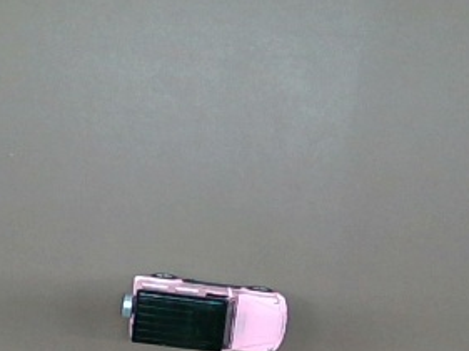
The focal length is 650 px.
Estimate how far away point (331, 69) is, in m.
0.519
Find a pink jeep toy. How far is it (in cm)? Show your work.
Pixel: (177, 313)
Edges: (122, 304), (286, 326)
Span in pixels = √((286 − 122)² + (326 − 304)²) = 165 px
Real span ≈ 12.9 cm
Distance from the camera = focal length × real span / span in pixels = 650 × 12.9 / 165 = 50.8 cm
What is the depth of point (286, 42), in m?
0.517
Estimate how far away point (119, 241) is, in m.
0.539
